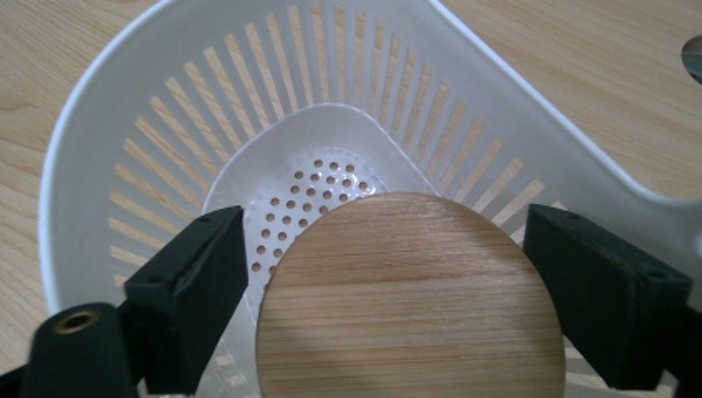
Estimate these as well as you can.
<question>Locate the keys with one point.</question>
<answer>I can't tell, because I don't see any keys.</answer>
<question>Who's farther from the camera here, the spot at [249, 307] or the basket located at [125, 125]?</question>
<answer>The spot at [249, 307].</answer>
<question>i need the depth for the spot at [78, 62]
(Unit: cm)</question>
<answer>Approx. 22.4 centimetres.</answer>
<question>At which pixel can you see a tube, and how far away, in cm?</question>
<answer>I don't see any tube in this image.</answer>
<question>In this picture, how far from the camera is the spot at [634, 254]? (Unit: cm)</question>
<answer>Approx. 6.4 centimetres.</answer>
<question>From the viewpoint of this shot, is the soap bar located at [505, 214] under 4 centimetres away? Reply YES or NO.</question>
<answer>I don't see any soap bar in this image.</answer>
